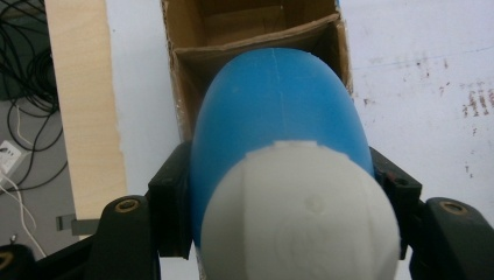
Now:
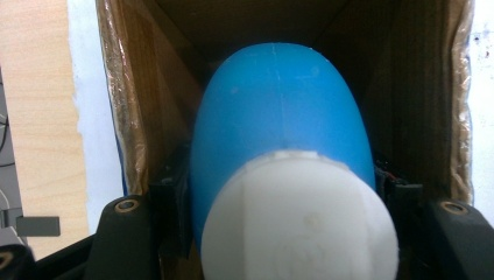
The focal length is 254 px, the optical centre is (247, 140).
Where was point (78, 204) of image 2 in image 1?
hidden
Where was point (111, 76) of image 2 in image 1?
[179, 119]
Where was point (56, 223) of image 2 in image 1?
hidden
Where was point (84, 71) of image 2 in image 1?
[123, 105]
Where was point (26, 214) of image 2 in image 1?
[78, 217]
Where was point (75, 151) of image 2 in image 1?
[116, 165]
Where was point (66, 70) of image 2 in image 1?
[109, 104]
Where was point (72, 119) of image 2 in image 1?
[114, 141]
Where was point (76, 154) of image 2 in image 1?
[117, 168]
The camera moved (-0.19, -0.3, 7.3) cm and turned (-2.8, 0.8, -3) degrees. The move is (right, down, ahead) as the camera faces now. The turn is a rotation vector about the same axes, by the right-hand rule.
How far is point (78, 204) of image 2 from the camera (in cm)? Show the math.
Same point in image 1: hidden, so can't triangulate
Estimated depth ~ 26.2 cm
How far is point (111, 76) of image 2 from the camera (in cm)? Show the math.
Same point in image 1: (179, 119)
Lens distortion: small
Corrected for the turn = (179, 119) rotated by (2.8, -0.8, 3) degrees = (176, 103)
Parallax in x = 176 - 111 = 65 px
Pixels from centre = 176 - 247 = -71 px
Depth = (focal length * move right - pixels from centre * move ahead) / parallax = (254 * (-0.19) - (-71) * 7.3) / 65 = (-48.26 - (-518.3)) / 65 = 470.04 / 65 = 7.2 cm
